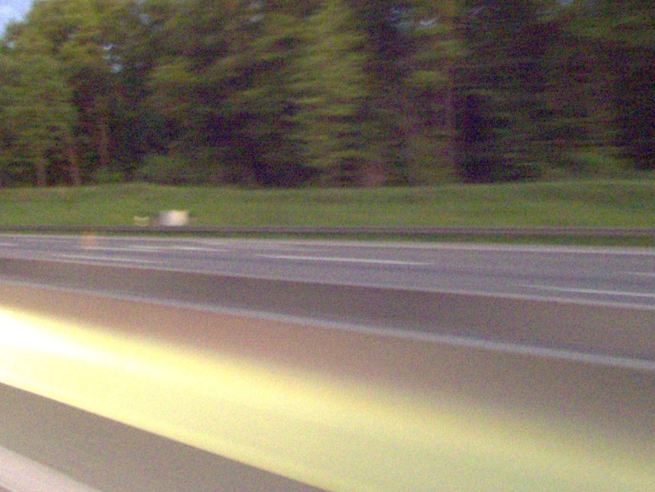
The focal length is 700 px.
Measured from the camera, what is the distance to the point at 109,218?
173 feet

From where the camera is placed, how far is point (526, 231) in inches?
1148

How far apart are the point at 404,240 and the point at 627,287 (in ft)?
64.7

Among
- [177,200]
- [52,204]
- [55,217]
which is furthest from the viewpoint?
[52,204]

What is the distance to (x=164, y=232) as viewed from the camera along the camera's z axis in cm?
4443

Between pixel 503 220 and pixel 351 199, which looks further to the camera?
pixel 351 199

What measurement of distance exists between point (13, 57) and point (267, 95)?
4396 cm

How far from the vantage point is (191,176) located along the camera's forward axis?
200 feet

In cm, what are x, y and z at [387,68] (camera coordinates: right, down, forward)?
(502, -1454, 5832)

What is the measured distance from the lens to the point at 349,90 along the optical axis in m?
40.6

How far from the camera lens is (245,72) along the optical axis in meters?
51.9

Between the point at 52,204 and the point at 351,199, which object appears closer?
the point at 351,199

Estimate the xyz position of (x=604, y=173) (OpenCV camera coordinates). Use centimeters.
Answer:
(1532, -394, 3912)

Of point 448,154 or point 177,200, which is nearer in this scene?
point 448,154

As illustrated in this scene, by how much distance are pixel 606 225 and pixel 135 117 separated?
52716 mm

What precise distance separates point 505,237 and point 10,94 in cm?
5244

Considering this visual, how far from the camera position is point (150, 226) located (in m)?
49.2

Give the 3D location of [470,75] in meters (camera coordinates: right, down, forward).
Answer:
(10.34, -12.08, 50.70)

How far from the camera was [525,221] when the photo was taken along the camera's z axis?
32198 mm

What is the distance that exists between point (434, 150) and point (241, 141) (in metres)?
19.7

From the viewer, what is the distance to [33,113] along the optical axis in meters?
63.4

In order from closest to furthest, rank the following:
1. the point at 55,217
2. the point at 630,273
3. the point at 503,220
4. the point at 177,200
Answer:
the point at 630,273 < the point at 503,220 < the point at 177,200 < the point at 55,217

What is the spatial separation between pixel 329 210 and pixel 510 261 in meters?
21.1
